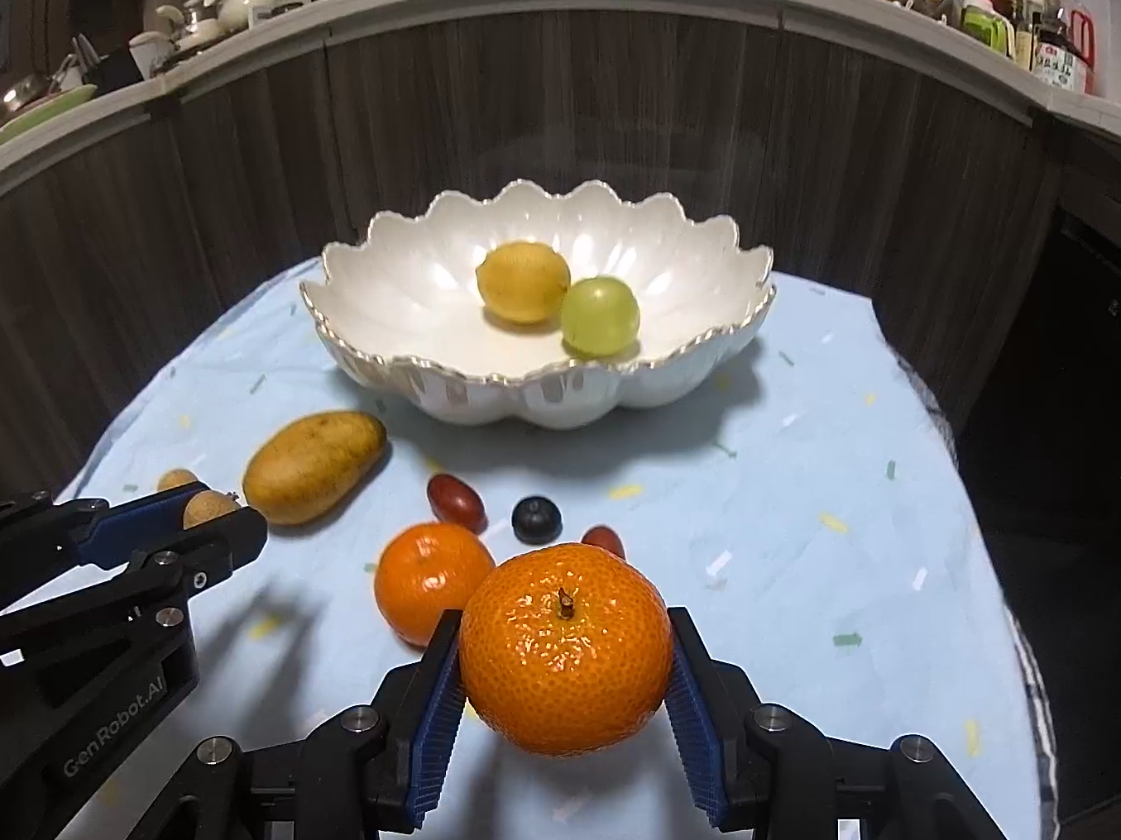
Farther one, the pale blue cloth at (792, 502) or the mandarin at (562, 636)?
The pale blue cloth

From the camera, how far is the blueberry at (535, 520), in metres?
0.212 metres

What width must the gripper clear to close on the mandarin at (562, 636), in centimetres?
4.3 centimetres

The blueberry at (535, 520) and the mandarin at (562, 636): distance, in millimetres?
124 millimetres

